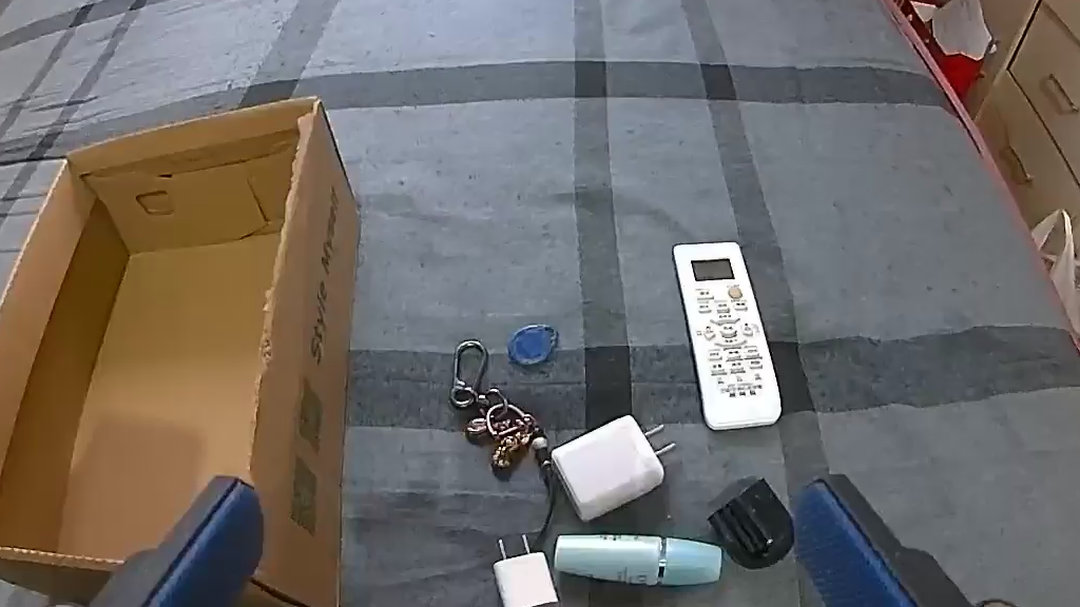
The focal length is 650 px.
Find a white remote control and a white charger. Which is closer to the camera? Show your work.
White remote control: pixel (730, 346), depth ≈ 38.9 cm
White charger: pixel (612, 465), depth ≈ 34.2 cm
Depths: 34.2 < 38.9
Answer: white charger
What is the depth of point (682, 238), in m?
0.452
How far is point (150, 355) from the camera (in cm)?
41.7
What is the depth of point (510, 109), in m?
0.542
